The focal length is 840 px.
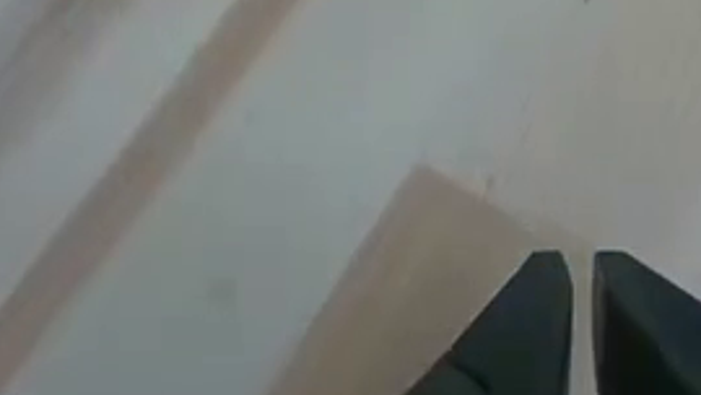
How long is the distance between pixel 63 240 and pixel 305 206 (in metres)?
0.038

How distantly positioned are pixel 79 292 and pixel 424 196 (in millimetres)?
55

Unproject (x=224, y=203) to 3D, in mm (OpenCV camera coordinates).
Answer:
(-19, 1, 141)

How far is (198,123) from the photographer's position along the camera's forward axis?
0.477 feet

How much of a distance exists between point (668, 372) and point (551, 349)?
0.010 metres

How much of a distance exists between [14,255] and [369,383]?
60 mm

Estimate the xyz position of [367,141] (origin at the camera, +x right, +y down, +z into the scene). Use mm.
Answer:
(3, -9, 141)

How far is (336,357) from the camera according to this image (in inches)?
5.18

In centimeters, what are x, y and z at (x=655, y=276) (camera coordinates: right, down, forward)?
(3.5, 0.9, 9.3)

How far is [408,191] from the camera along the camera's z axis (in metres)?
0.137

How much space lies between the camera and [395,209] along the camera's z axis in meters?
0.137

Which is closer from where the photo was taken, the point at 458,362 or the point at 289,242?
the point at 458,362

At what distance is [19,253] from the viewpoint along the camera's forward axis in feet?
0.471

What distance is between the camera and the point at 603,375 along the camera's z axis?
92 mm

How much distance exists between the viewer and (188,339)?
0.445ft

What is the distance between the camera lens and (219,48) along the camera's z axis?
149 mm

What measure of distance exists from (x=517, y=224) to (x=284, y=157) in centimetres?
4.0

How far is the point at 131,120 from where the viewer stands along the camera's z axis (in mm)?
147

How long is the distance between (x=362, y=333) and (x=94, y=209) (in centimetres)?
4.8
